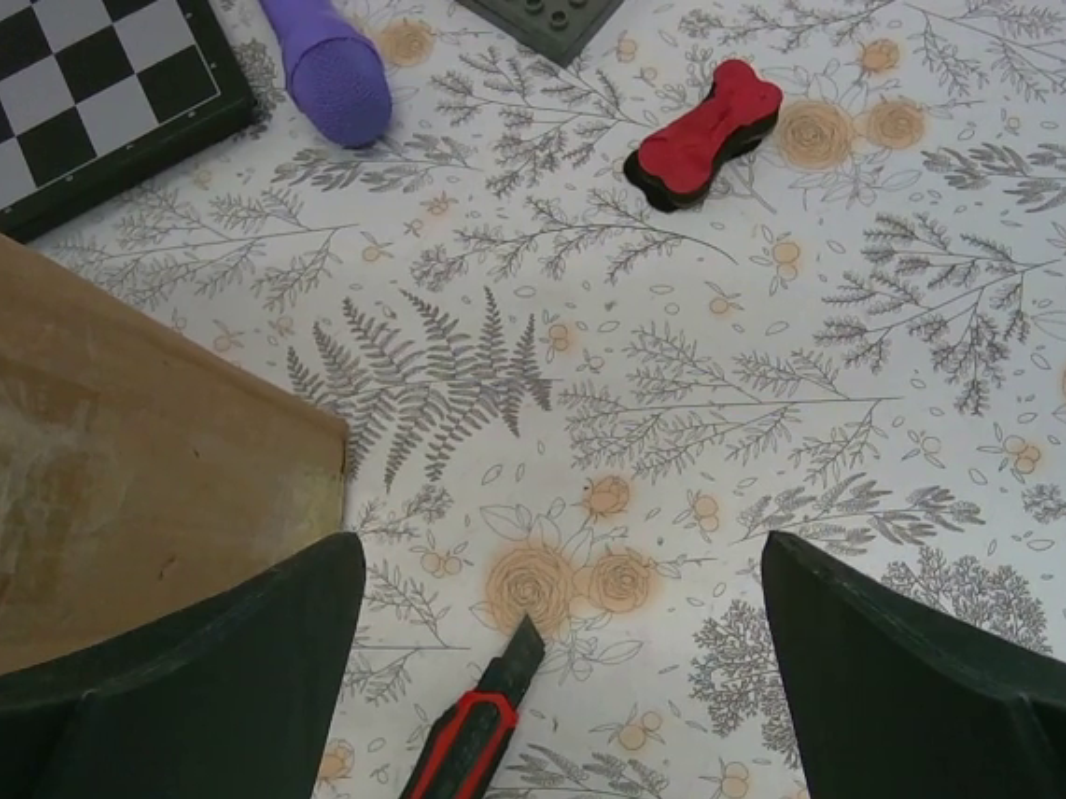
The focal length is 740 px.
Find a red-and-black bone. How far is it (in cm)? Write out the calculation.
Position in the image: (702, 135)
Opposite edges: (646, 197), (762, 81)
Size in the image = √((762 − 646)² + (197 − 81)²) = 164 px
Actual size ≈ 7.6 cm
Distance = focal length × actual size ÷ size in the image = 740 × 7.6 ÷ 164 = 34.3 cm
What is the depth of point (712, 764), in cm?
31.5
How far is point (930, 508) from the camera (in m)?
0.33
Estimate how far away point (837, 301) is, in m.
0.35
